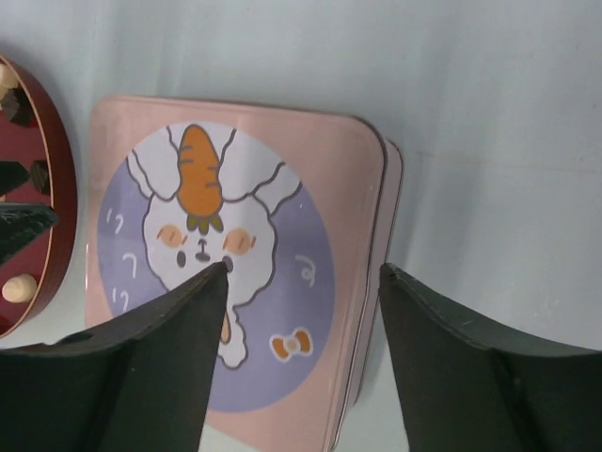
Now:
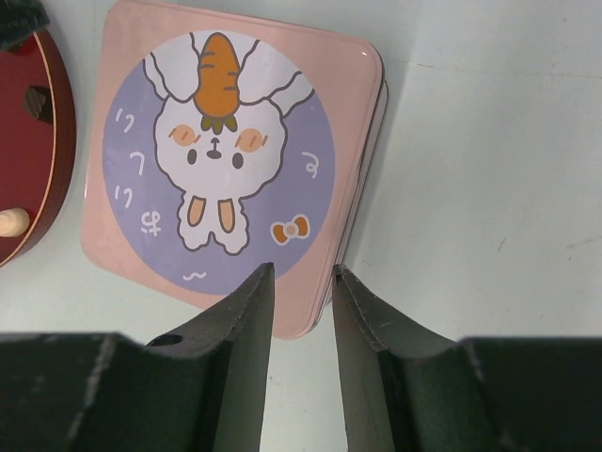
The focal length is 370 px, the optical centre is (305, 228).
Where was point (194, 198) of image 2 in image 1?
hidden
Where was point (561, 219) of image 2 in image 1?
out of view
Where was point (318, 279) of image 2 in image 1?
[327, 403]
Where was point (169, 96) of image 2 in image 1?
[154, 195]
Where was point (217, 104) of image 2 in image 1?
[201, 203]
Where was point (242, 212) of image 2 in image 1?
[237, 322]
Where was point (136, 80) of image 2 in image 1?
[122, 179]
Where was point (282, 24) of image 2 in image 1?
[259, 110]
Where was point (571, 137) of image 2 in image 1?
out of view
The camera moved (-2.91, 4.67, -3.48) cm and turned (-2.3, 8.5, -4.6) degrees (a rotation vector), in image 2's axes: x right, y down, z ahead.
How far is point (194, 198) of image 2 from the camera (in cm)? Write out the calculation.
Match in image 1: hidden, so can't triangulate
Estimated depth ≈ 23.0 cm
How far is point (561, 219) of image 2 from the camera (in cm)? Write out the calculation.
Match in image 1: out of view, so can't triangulate
Estimated depth ≈ 22.7 cm
